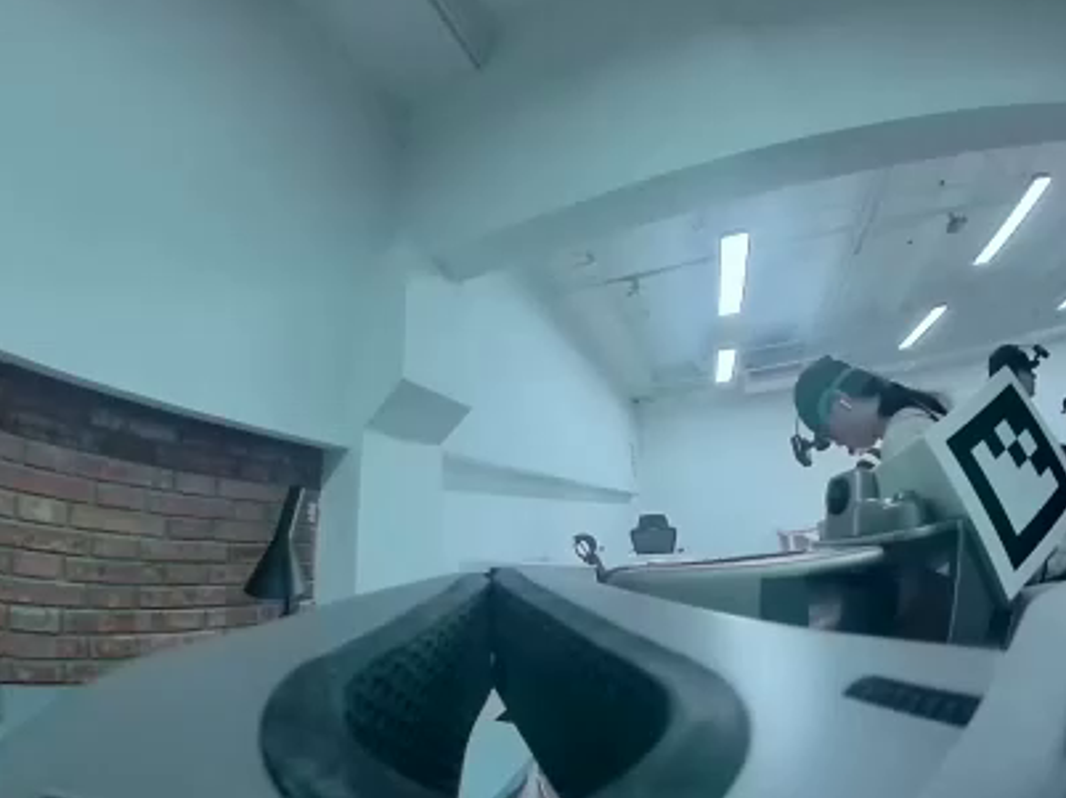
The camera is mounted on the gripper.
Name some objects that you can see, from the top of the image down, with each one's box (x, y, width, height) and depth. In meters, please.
1. black desk lamp: [244, 485, 64, 130], 0.770 m
2. black office chair: [631, 514, 48, 40], 3.852 m

